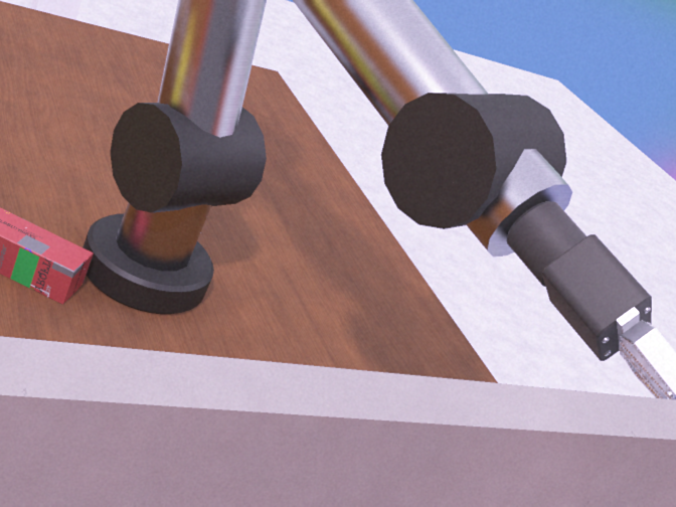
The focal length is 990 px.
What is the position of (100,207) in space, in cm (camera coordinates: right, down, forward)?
(-26.4, -5.1, 109.0)

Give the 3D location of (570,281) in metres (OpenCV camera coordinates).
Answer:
(0.159, 0.019, 0.687)

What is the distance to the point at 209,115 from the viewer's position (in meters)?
0.90

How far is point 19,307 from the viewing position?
2.907 ft

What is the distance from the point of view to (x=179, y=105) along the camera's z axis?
895 millimetres

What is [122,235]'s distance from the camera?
96.6 centimetres

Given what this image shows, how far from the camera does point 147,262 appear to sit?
37.77 inches

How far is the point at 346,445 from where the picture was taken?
10.29 inches

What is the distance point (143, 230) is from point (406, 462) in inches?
27.85

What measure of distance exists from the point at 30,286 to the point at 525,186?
0.47 m

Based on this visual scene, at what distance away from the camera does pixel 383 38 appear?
77.0 cm

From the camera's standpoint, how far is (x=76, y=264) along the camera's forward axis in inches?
35.83

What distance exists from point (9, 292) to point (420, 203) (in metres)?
0.40

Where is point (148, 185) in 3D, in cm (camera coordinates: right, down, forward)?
(-17.5, -6.3, 90.7)

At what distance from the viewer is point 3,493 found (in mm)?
227

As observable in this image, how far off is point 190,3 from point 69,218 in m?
0.30

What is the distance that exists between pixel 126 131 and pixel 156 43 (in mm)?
718
